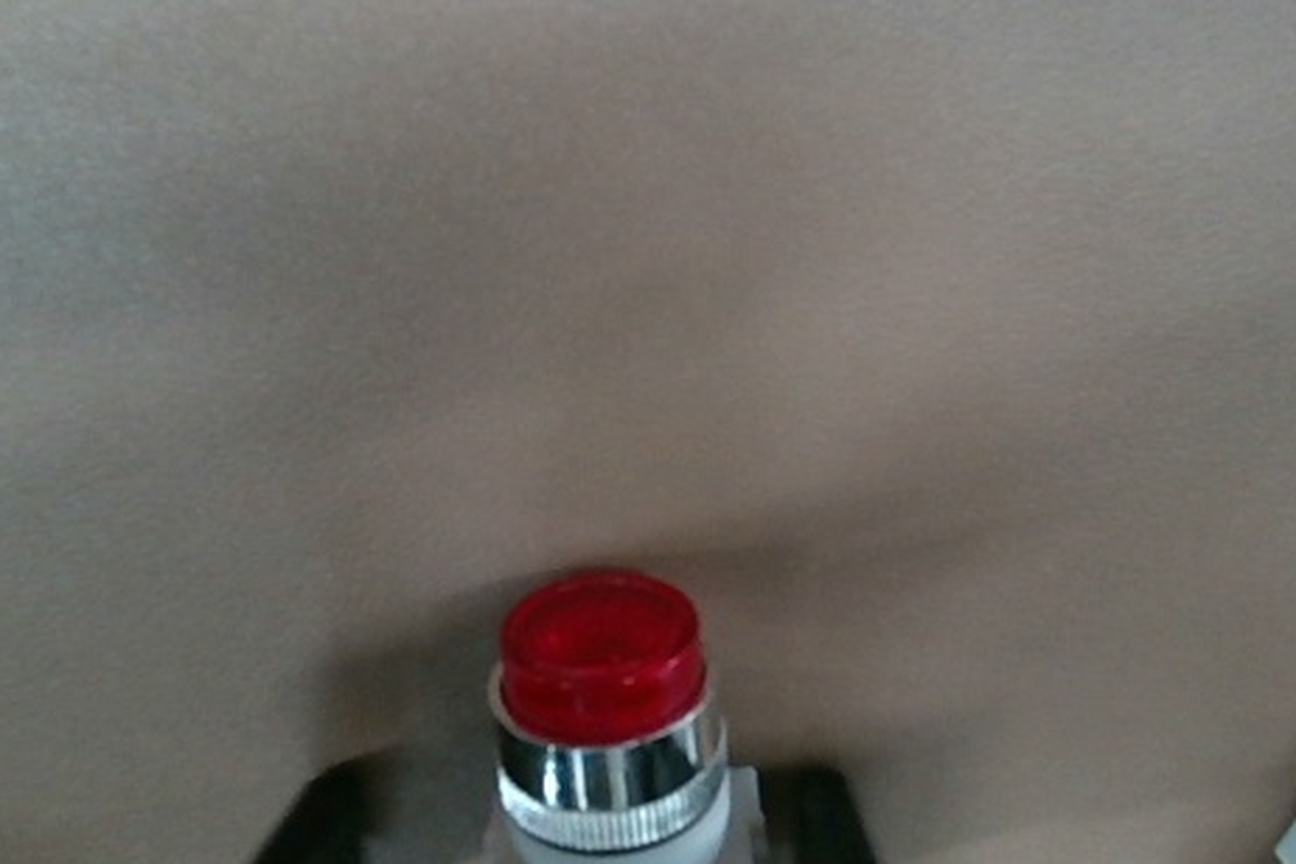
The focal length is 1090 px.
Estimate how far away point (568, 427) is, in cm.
13.2
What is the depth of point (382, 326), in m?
0.13
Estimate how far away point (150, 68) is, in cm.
11.7
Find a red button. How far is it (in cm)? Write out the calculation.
Location: (604, 669)
Opposite edges: (503, 657), (702, 657)
Apparent size = 702 - 503 = 199 px
Actual size ≈ 2.3 cm
Distance from the camera = focal length × actual size / apparent size = 1090 × 2.3 / 199 = 12.6 cm
